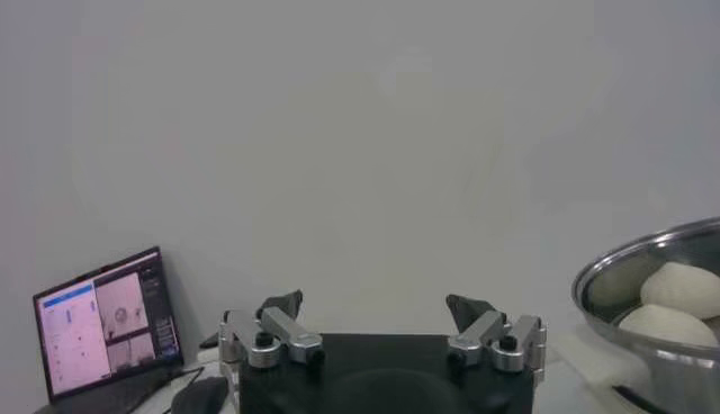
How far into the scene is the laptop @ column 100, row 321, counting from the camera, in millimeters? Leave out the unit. 791
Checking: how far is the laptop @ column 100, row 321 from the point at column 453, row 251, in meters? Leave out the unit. 0.759
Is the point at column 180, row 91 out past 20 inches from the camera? yep
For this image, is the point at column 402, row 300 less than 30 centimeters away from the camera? nope
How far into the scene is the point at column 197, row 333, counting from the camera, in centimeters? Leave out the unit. 78.5
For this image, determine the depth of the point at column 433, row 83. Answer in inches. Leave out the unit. 25.5
